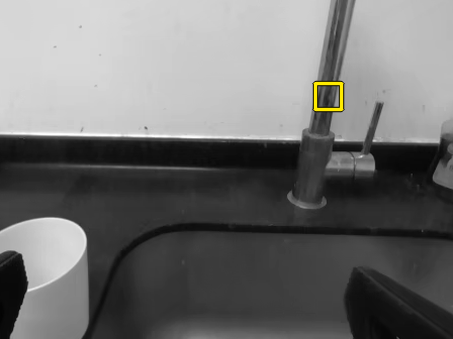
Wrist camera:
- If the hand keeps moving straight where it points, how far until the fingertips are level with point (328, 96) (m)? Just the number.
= 0.295
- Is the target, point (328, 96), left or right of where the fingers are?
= right
